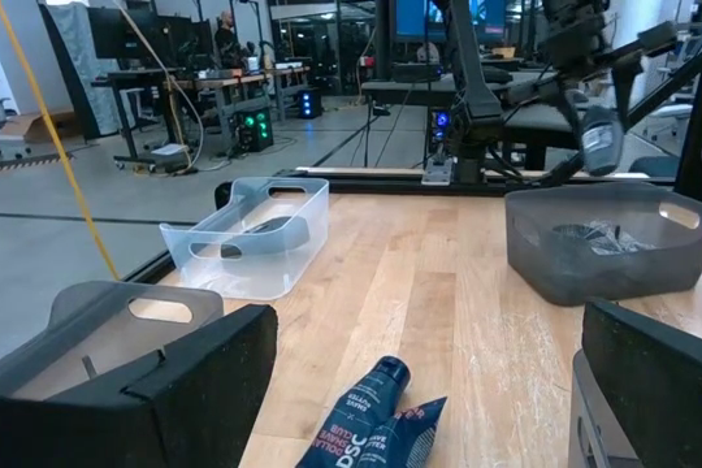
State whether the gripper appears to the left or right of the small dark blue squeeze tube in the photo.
right
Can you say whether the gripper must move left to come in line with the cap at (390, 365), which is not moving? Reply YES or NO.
YES
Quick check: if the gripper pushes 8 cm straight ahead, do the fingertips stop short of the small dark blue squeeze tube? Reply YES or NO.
YES
